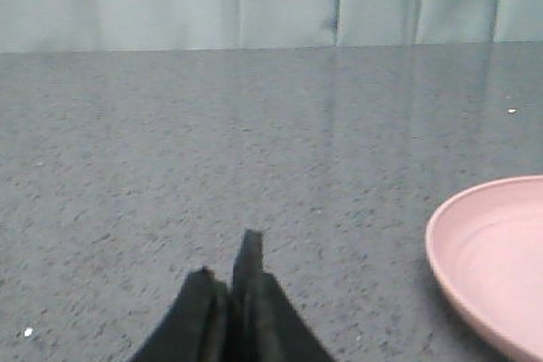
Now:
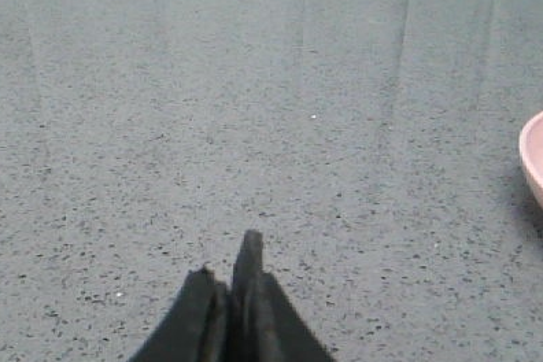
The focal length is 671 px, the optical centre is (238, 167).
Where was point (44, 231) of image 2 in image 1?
[0, 349]
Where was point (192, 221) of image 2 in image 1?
[139, 328]
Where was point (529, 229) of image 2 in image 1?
[440, 315]
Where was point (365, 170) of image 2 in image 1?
[296, 261]
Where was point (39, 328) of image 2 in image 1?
out of view
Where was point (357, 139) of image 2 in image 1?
[289, 226]
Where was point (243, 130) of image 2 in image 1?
[184, 223]
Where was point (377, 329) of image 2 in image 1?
out of view
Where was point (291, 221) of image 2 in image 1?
hidden
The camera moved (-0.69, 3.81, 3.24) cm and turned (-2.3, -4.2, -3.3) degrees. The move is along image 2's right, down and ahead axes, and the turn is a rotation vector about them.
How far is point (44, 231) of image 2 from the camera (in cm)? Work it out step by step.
Match in image 1: (0, 349)
Lens distortion: small
Corrected for the turn = (0, 349) rotated by (2.3, 4.2, 3.3) degrees = (47, 304)
Disparity in y = 304 - 231 = 73 px
Pixels from centre = 304 - 167 = 137 px
Depth = (focal length * move down - pixels from centre * move ahead) / disparity = (671 * 3.81 - 137 * 3.24) / 73 = (2556.51 - 443.88) / 73 = 2112.63 / 73 = 28.9 cm
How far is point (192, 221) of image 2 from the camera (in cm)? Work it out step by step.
Match in image 1: (139, 328)
Lens distortion: small
Corrected for the turn = (139, 328) rotated by (2.3, 4.2, 3.3) degrees = (181, 294)
Disparity in y = 294 - 221 = 73 px
Pixels from centre = 294 - 167 = 127 px
Depth = (focal length * move down - pixels from centre * move ahead) / disparity = (671 * 3.81 - 127 * 3.24) / 73 = (2556.51 - 411.48) / 73 = 2145.03 / 73 = 29.4 cm
